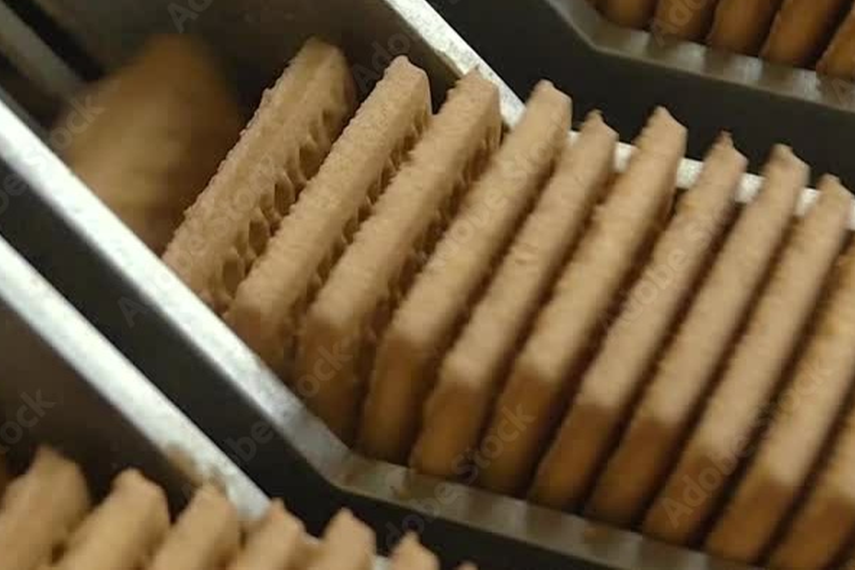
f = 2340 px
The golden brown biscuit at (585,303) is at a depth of 0.317 m.
